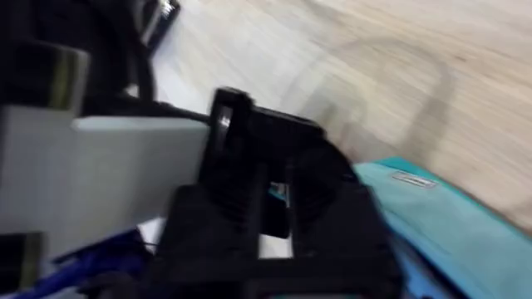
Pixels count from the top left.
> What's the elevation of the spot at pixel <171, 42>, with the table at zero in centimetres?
0.0
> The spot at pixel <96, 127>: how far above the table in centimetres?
25.9
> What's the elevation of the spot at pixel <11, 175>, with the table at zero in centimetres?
28.3
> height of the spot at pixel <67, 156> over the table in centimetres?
26.7
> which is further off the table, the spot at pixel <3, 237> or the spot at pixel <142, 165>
spot at pixel <3, 237>
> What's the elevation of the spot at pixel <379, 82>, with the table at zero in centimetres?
0.0
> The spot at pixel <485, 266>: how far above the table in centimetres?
8.0
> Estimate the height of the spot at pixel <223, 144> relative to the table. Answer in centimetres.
18.3
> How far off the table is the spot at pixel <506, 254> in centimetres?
5.9
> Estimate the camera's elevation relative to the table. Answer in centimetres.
30.4
